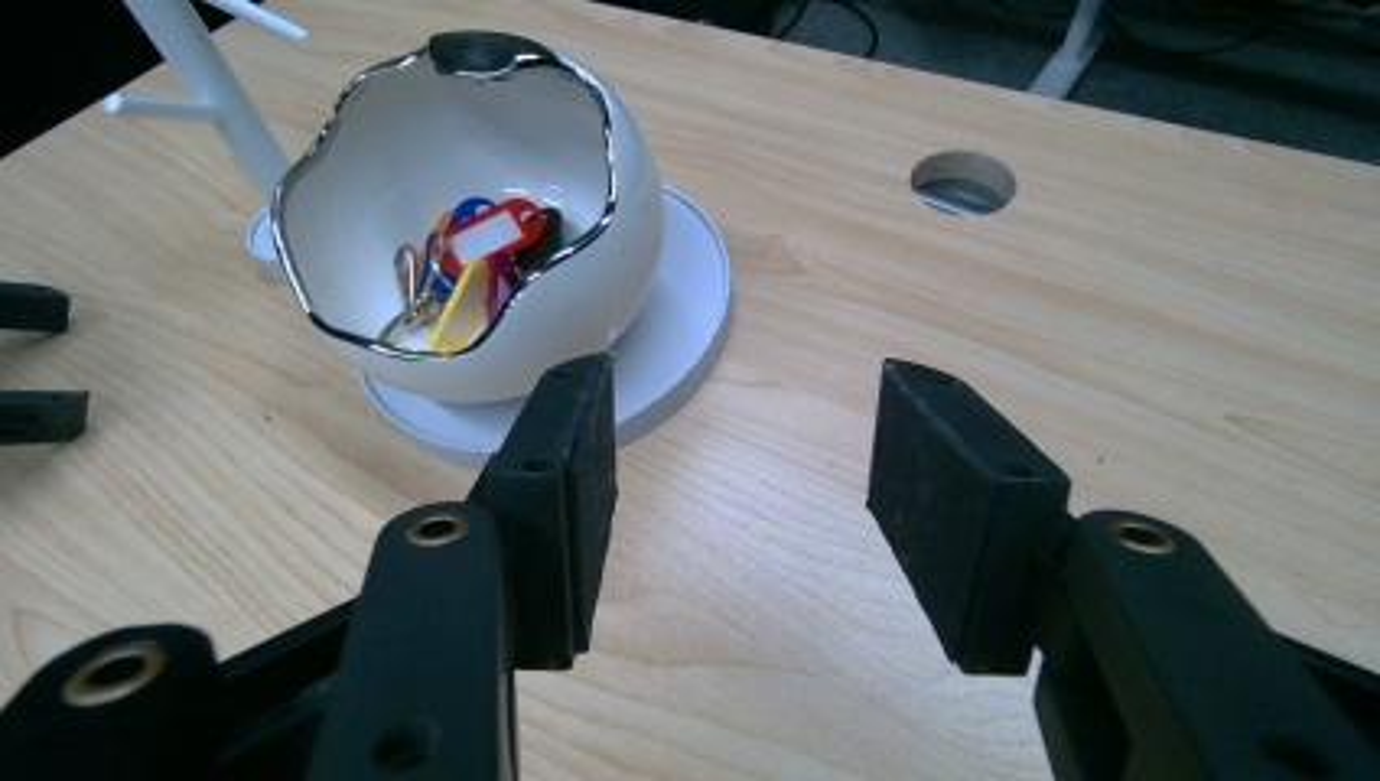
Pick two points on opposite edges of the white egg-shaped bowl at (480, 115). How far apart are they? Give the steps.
Physical size: about 13.0 cm
Opposite edges: (300, 305), (640, 135)
Size in pixels = sqrt((640 - 300)^2 + (305 - 135)^2) = 380 px
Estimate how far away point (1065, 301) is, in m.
0.299
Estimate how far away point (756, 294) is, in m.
0.318
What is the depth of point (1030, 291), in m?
0.303
